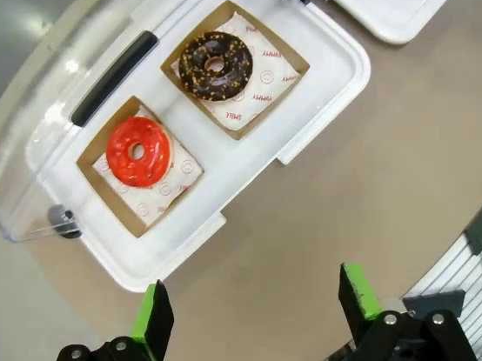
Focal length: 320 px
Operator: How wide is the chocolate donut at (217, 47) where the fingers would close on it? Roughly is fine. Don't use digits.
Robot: Nine centimetres
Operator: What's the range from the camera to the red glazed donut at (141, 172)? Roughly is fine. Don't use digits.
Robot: Thirty-nine centimetres
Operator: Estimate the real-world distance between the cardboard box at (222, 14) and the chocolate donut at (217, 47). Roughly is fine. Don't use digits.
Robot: Five centimetres
